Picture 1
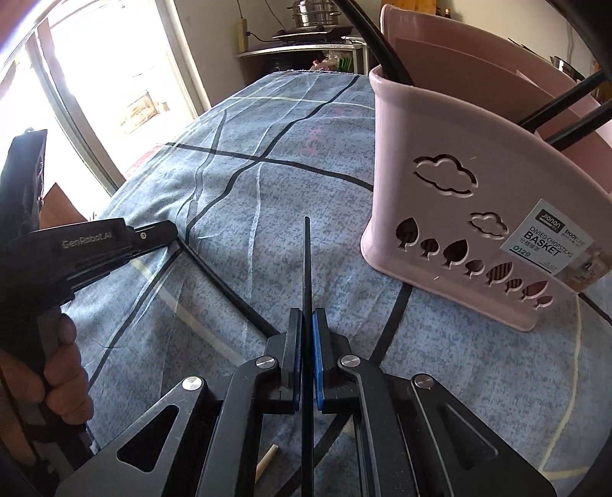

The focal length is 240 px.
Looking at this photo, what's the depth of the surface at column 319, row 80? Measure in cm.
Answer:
I'd say 32.9 cm.
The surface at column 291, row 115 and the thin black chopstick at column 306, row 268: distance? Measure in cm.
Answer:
~22.4 cm
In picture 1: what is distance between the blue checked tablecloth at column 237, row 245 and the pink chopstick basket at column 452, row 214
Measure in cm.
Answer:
Roughly 13.4 cm in a straight line.
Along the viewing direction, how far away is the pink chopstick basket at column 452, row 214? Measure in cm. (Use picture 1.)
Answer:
Close to 8.4 cm.
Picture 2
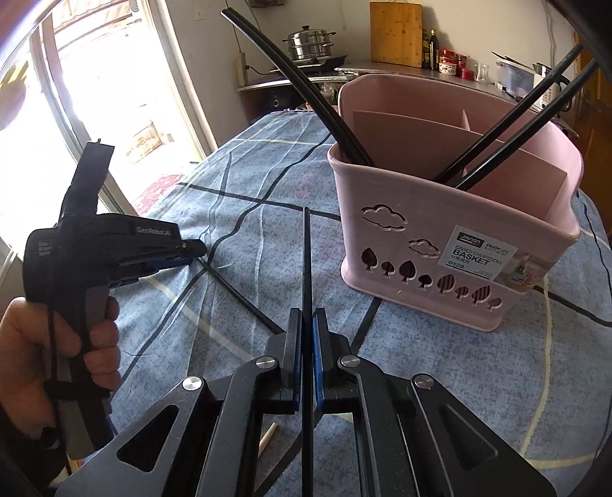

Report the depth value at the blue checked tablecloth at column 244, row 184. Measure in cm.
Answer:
Its depth is about 30.6 cm.
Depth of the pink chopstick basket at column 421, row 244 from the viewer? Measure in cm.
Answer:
Maybe 12.0 cm.
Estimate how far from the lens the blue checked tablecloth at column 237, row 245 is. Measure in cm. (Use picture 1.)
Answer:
The camera is 16.2 cm from the blue checked tablecloth at column 237, row 245.
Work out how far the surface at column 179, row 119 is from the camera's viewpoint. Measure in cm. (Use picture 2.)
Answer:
I'd estimate 113.5 cm.
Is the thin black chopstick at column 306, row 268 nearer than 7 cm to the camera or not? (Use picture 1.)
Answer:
Nope
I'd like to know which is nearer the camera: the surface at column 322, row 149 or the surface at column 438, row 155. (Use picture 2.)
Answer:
Pretty sure it's the surface at column 438, row 155.
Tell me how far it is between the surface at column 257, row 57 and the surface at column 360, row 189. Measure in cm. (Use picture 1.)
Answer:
About 147.8 cm, straight-line.
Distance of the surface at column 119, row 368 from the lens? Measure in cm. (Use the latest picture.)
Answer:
Maybe 16.5 cm.
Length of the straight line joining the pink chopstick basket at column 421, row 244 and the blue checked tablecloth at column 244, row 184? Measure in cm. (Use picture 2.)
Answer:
Roughly 25.5 cm in a straight line.
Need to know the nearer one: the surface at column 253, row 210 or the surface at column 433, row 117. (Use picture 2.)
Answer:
I'd say the surface at column 433, row 117.
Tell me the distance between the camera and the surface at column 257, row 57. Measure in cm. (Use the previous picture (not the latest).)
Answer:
About 102.4 cm from the camera.
